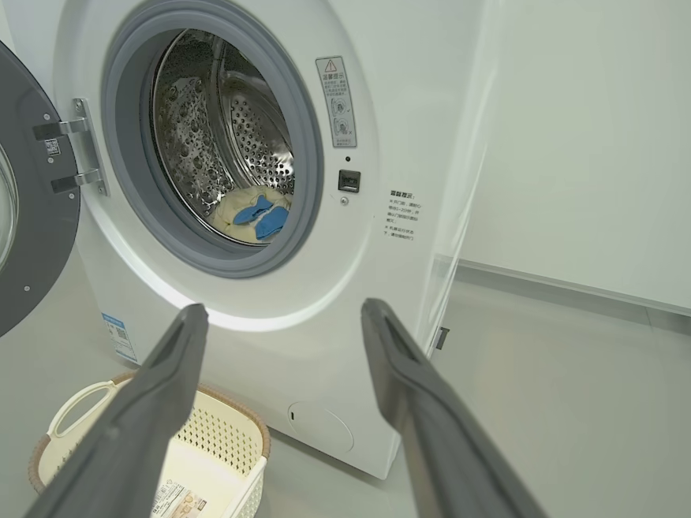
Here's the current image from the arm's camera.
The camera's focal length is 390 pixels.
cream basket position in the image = x=215, y=476
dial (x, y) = Dial not visible
